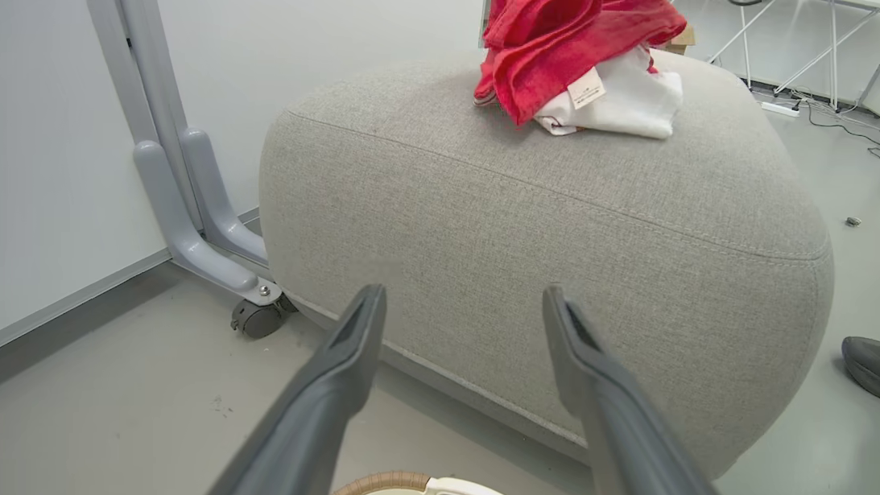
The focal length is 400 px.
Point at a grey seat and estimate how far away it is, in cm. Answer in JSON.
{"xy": [542, 242], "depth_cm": 30.3}
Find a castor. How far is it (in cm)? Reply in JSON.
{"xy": [258, 319], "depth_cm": 56.0}
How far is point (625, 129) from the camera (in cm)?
33.0
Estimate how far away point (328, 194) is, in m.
0.377
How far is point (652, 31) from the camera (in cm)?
32.9
